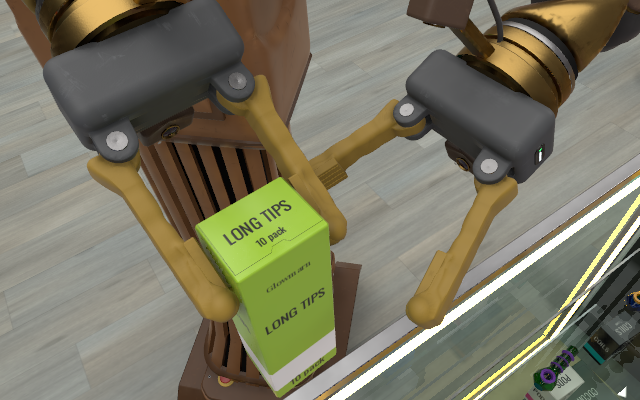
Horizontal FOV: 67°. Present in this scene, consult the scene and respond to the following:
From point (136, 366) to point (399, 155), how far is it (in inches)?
51.53

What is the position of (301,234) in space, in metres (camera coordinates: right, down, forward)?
(-0.008, 0.015, 0.216)

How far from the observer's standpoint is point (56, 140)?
7.570 ft

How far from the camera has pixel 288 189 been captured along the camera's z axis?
0.23 m

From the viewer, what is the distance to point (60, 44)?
212mm

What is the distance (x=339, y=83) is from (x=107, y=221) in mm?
1276

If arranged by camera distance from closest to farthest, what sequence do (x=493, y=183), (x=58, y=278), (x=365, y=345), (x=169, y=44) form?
(x=169, y=44)
(x=493, y=183)
(x=365, y=345)
(x=58, y=278)

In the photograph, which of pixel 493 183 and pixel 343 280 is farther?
pixel 343 280

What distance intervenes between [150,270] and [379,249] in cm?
85.8

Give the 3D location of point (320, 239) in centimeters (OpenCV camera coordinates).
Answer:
(0.0, 1.8, 22.3)

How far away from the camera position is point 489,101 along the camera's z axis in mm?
269

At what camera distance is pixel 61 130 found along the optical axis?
7.717 feet

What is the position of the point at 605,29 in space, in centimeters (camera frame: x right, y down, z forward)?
(15.5, -9.2, 26.2)

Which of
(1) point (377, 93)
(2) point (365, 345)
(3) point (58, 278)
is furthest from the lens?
(1) point (377, 93)

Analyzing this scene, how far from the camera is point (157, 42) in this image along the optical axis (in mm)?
219

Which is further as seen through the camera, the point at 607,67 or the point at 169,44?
the point at 607,67

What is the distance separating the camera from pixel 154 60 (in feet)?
0.71

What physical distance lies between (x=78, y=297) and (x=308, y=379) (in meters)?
0.96

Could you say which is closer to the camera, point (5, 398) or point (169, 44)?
point (169, 44)

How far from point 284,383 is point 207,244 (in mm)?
134

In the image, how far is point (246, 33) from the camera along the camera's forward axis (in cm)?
55.1

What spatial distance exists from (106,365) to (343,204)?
1018mm

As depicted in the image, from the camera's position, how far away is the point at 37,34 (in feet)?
2.00
